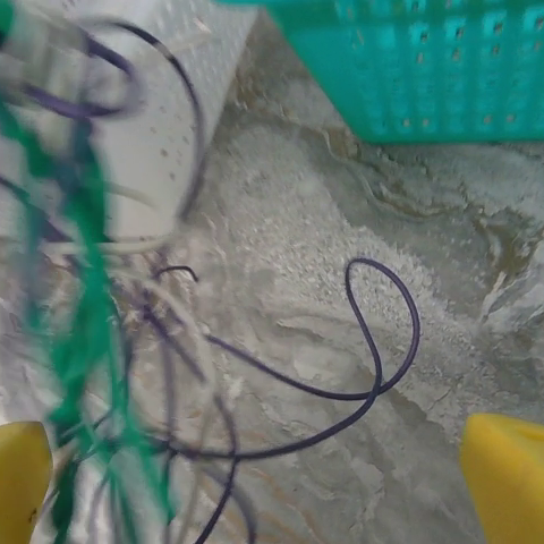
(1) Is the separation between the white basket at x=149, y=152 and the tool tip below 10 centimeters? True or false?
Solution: false
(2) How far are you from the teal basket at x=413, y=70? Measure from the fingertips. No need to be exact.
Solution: 0.14 meters from the fingertips.
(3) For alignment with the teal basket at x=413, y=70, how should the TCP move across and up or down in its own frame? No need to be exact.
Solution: The sideways and vertical offset from the gripper's axis to the teal basket at x=413, y=70 is 0.06 meters to the right and 0.07 meters up.
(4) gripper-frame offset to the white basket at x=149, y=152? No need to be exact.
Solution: You'd move 0.04 meters to the left, 0.04 meters up and 0.12 meters forward.
